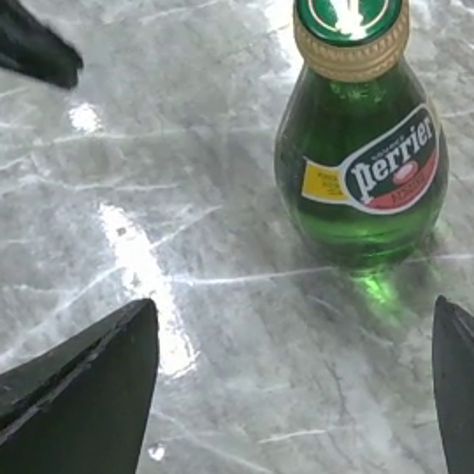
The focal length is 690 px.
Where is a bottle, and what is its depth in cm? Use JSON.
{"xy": [362, 165], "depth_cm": 21.4}
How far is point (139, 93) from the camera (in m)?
0.371
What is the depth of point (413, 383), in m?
0.319
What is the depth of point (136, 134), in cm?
36.6
